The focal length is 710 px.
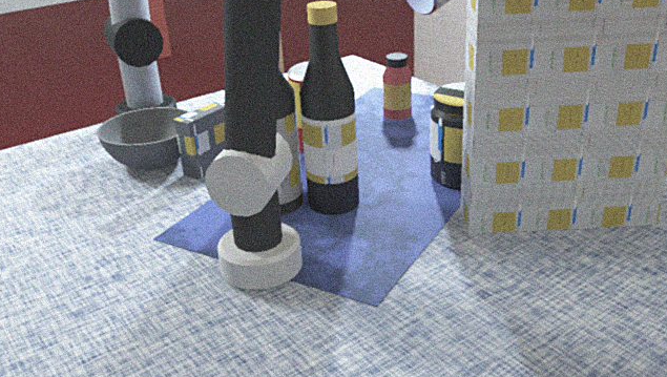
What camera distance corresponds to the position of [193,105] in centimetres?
115.0

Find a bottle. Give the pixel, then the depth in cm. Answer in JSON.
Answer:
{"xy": [397, 87], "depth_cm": 102.7}

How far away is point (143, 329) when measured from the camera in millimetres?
651

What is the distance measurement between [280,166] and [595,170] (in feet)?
1.057

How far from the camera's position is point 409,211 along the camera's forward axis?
0.810 meters

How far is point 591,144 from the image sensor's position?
0.711 m

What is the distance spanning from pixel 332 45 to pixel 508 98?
0.617 ft

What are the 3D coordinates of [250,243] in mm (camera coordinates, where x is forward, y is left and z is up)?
(683, 79, -52)

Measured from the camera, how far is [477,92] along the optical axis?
68.5 cm

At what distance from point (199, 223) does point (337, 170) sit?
169 millimetres

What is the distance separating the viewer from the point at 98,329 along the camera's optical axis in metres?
0.655

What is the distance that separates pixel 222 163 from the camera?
0.636 metres

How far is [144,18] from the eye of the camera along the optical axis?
1001mm

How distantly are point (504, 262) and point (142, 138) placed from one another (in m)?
0.542

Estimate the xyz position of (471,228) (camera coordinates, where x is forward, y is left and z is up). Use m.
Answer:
(0.756, -0.146, -0.042)
